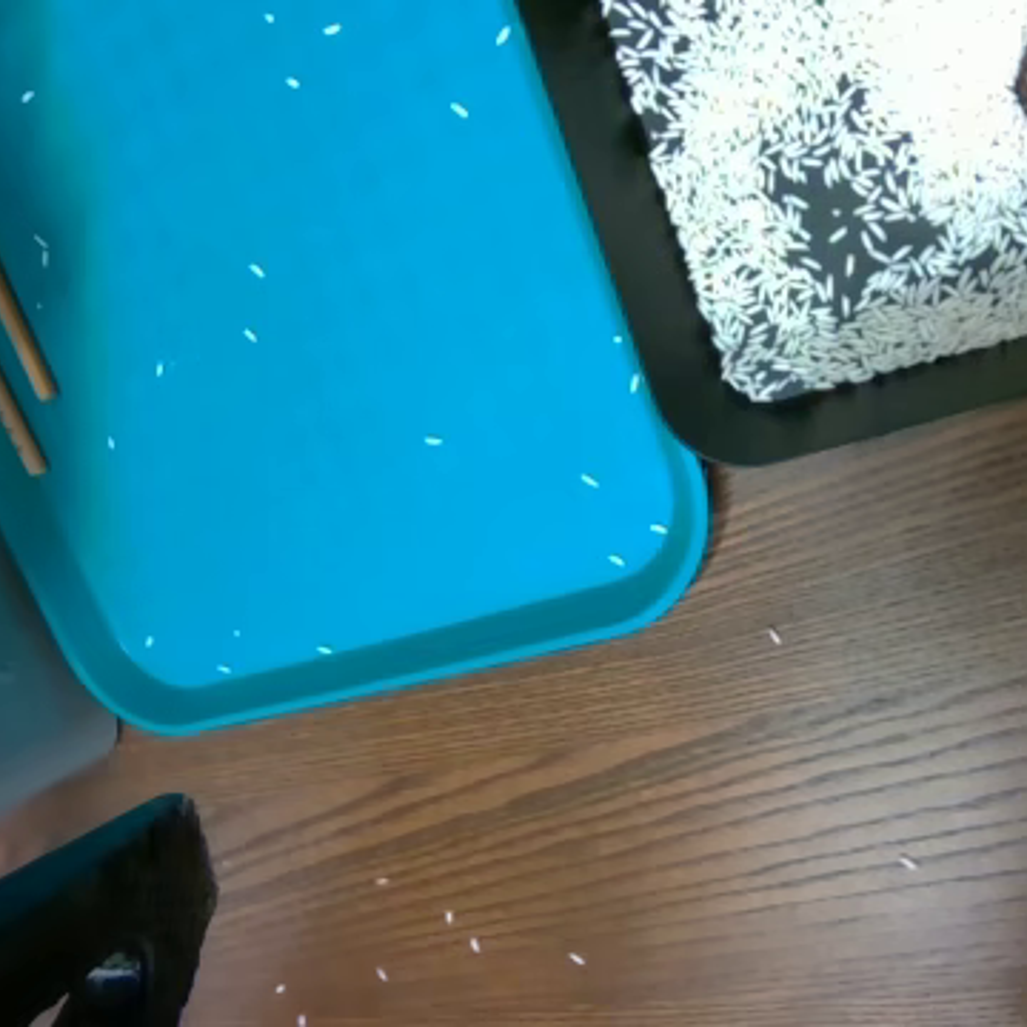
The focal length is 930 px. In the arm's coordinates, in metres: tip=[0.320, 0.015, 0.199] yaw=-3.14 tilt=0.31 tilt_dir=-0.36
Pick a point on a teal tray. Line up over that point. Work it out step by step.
Teal tray: pixel (366, 500)
Going straight down, the gripper lands at: (839, 435)
Gap right in the image ~ -0.170 m
Gap up in the image ~ -0.042 m
Image right, in the arm's axes = (cos(yaw), sin(yaw)) = (cos(-3.14), sin(-3.14)) = (-1.000, -0.002)
Image up, in the arm's axes = (-sin(yaw), cos(yaw)) = (0.002, -1.000)
Move = gap right * image right + gap up * image up = -0.170 * (-1.000, -0.002) + (-0.042) * (0.002, -1.000) = (0.170, 0.042) m
Target = tip + move = (0.320, 0.015) + (0.170, 0.042) = (0.490, 0.057) m
Distance to move = sqrt(0.170**2 + 0.042**2) = 0.175 m
Lined up to begin with (within 0.02 m)? 0.175 >= 0.02, so no
